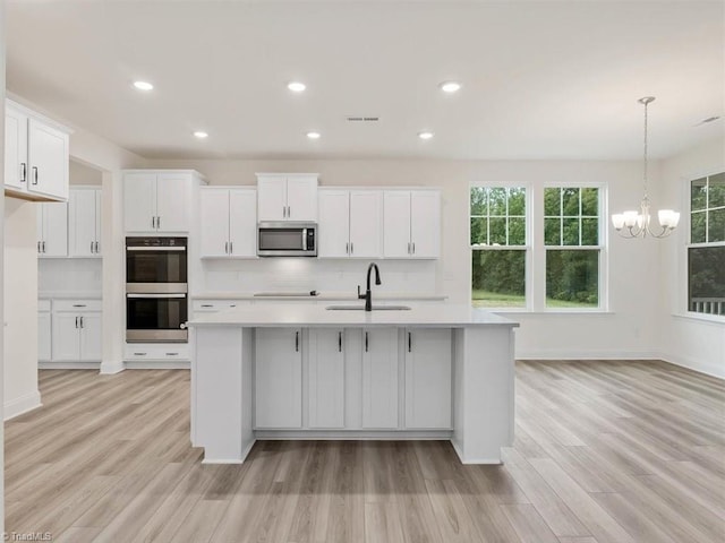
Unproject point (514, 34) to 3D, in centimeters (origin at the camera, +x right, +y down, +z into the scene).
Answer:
(94, -146, 282)

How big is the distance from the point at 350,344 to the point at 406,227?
2924 millimetres

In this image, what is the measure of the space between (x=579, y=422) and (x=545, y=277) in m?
2.96

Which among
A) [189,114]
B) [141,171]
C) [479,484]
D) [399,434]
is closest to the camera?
[479,484]

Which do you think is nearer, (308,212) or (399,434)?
(399,434)

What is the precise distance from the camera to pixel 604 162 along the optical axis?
20.2 feet

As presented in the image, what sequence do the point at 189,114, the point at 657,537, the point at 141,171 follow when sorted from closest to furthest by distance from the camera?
the point at 657,537 → the point at 189,114 → the point at 141,171

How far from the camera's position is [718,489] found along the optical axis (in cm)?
250

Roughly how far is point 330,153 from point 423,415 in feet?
12.1

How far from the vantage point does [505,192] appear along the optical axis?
6.29m

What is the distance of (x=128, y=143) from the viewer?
5.34 metres

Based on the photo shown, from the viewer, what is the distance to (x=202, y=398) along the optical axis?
282cm

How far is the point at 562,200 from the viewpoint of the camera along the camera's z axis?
626 centimetres

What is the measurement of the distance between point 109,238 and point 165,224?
2.08 feet

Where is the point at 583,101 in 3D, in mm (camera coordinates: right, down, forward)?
(1910, -1471, 3939)

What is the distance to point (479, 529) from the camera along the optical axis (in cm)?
211

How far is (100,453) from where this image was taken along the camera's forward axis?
3002 mm

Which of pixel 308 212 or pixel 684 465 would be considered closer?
pixel 684 465

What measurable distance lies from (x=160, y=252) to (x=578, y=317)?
548 cm

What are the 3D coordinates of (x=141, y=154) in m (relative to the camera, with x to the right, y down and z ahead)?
(-2.85, -1.51, 5.89)

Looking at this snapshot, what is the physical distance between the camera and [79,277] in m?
5.85

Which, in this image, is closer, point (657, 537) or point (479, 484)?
point (657, 537)

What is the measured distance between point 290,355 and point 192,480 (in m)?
0.94
